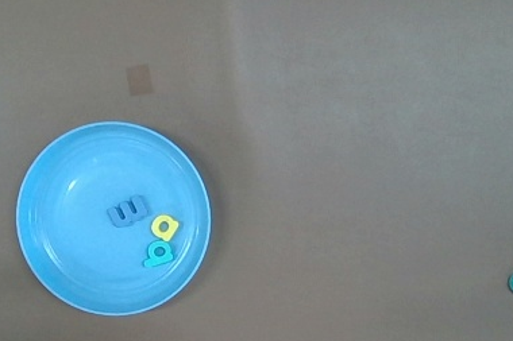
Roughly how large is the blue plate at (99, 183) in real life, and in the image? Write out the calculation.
True size ≈ 19.7 cm
Edge pixels: (16, 219), (209, 219)
Size in pixels = 209 - 16 = 193 px
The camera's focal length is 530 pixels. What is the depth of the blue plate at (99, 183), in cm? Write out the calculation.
Distance = focal length * true size / size in pixels = 530 * 19.7 / 193 = 54.1 cm
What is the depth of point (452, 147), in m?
0.541
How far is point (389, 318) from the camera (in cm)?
56.4
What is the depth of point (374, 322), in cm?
56.4
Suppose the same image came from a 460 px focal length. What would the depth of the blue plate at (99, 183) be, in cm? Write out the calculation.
Distance = focal length * true size / size in pixels = 460 * 19.7 / 193 = 47.0 cm
